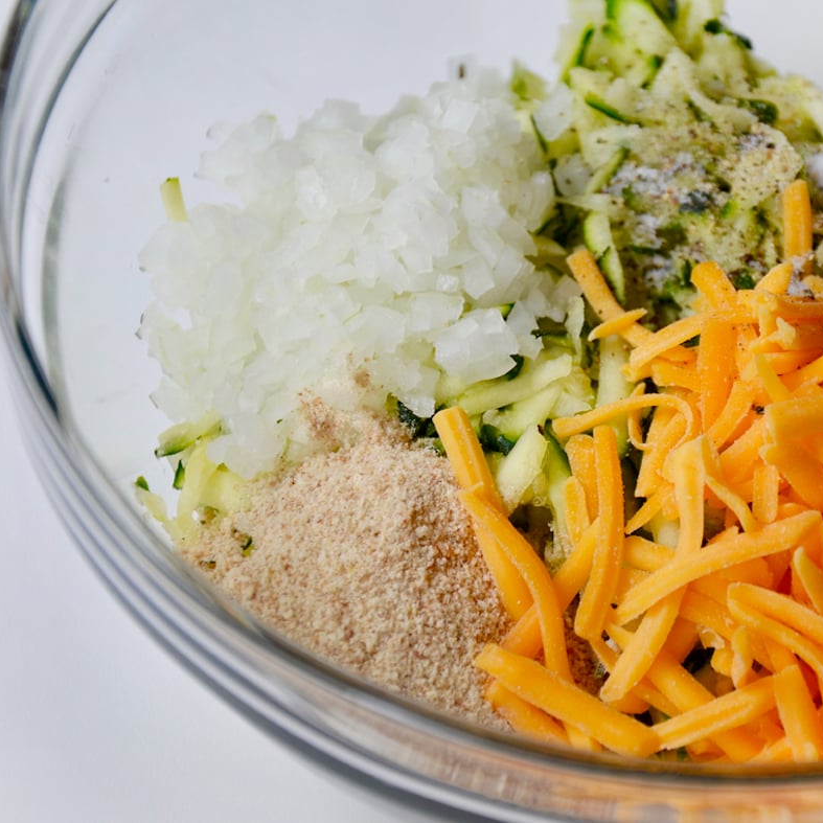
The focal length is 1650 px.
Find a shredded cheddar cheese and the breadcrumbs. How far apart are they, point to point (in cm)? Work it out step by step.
Shredded cheddar cheese: pixel (797, 540), depth ≈ 24.6 cm
Breadcrumbs: pixel (364, 564), depth ≈ 25.6 cm
Offset across the image ≈ 6.6 cm
Depth offset = 25.6 − 24.6 = 1.0 cm
Straight-line distance = √(offset across the image² + depth offset²) = √(6.6² + 1.0²) = 6.7 cm
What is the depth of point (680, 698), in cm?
24.7
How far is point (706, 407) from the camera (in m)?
0.268
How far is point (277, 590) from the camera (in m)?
0.255
